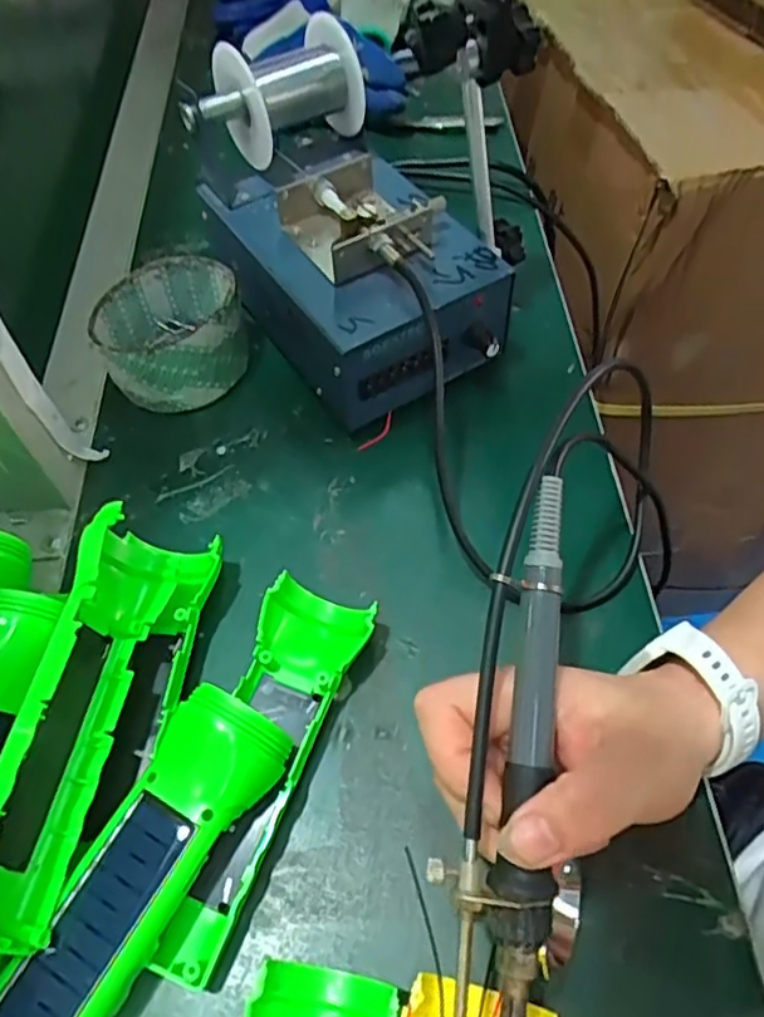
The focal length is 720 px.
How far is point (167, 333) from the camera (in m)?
0.416
